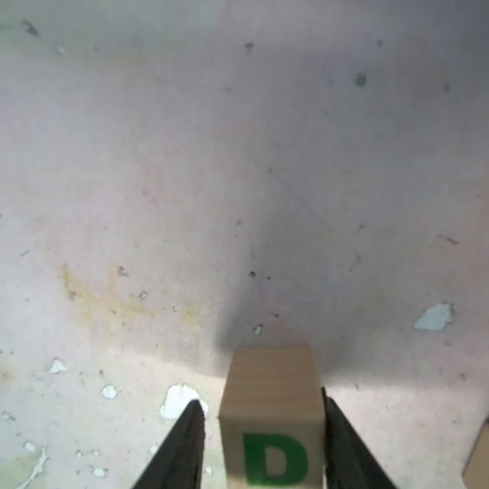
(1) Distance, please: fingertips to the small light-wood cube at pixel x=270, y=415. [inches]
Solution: 0.9
